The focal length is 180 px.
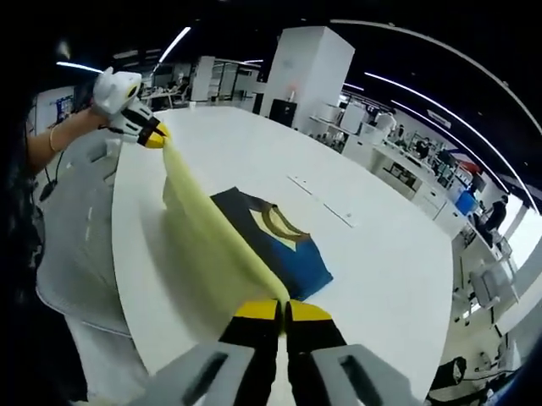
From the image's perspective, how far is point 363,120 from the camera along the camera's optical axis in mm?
2014

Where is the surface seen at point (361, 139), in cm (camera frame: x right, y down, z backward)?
(109.2, -102.0, -205.4)

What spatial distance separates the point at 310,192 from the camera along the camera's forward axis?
56.4cm

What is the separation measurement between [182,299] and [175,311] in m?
0.03

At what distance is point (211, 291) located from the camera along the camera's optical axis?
0.25 m

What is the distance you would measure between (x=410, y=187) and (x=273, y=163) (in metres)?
4.50

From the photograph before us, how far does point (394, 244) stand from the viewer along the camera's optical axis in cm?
46.1

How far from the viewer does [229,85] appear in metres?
4.79

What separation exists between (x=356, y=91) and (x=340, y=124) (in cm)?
444.3

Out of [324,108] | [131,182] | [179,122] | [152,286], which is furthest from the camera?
[324,108]

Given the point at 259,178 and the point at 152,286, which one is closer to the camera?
the point at 152,286

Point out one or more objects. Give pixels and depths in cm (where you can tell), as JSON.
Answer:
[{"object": "yellow fabric", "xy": [212, 228]}, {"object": "white pillar", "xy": [308, 72], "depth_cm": 227.3}]

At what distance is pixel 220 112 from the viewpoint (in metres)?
1.28

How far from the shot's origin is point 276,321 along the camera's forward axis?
0.287 feet

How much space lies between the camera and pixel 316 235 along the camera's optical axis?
42.2 centimetres

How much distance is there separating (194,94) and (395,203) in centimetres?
651.3

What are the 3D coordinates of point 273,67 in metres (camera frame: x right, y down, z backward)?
(-0.122, -2.984, -2.653)

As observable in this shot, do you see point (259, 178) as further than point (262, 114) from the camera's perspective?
No
